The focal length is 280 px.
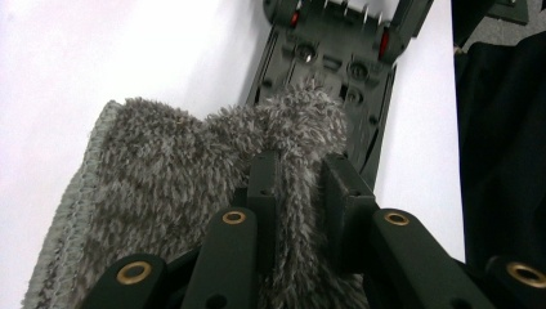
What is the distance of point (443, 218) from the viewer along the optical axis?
158mm

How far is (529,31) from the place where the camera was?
108.9 centimetres

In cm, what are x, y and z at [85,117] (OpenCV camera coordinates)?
(-10.3, -2.0, 15.2)

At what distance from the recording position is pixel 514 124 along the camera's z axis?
0.227 m

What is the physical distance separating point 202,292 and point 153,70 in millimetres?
150

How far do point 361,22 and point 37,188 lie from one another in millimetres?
190

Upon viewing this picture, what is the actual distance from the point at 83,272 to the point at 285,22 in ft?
0.438

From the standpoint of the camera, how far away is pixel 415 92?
17.9 centimetres

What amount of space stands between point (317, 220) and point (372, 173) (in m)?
0.043

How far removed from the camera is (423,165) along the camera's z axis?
165 mm

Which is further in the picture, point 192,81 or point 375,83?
point 192,81

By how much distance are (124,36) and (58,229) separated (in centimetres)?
12.5

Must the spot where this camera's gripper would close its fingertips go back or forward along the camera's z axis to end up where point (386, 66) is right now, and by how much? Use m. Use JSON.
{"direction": "forward", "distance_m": 0.034}

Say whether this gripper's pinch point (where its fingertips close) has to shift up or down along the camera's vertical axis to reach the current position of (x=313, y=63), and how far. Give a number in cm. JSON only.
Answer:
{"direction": "up", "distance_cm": 5.0}

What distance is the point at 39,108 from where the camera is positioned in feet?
0.496

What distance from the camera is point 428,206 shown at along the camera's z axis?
159mm

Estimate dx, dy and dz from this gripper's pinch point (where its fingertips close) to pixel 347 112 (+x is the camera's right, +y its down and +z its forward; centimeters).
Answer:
(2.3, -2.6, 1.1)

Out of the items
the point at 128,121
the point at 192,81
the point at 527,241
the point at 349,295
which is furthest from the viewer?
the point at 527,241

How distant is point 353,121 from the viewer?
12.2 cm

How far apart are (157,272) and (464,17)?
20.29 inches

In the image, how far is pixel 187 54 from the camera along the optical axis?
0.169 metres

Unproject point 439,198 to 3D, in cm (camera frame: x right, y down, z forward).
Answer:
(9.6, 2.6, 16.1)

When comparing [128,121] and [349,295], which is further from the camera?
[128,121]

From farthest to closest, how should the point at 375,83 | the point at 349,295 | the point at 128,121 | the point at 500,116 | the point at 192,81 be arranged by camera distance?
the point at 500,116
the point at 192,81
the point at 375,83
the point at 128,121
the point at 349,295

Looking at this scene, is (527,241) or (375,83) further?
(527,241)

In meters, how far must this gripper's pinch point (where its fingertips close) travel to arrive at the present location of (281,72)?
0.045

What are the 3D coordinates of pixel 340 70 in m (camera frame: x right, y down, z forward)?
(0.033, -0.041, 0.137)
